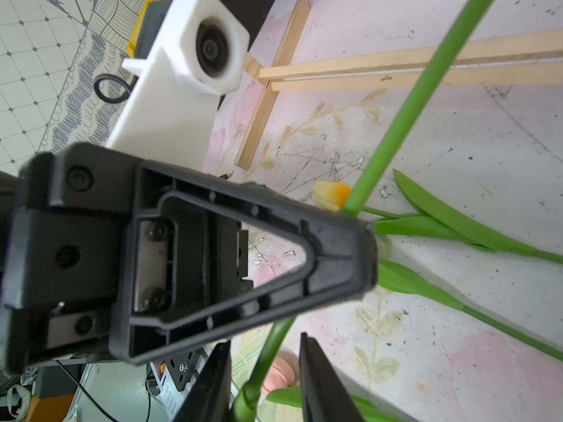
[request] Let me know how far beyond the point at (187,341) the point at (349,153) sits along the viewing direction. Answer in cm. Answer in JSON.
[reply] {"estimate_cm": 22.3}
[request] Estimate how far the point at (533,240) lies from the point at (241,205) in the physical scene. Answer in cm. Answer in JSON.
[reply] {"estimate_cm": 21.3}
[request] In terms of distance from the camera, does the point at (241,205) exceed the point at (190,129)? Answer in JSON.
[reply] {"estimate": false}
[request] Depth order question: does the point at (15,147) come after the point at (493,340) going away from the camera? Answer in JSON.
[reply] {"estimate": true}
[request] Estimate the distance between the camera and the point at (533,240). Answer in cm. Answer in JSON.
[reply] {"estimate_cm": 18.5}
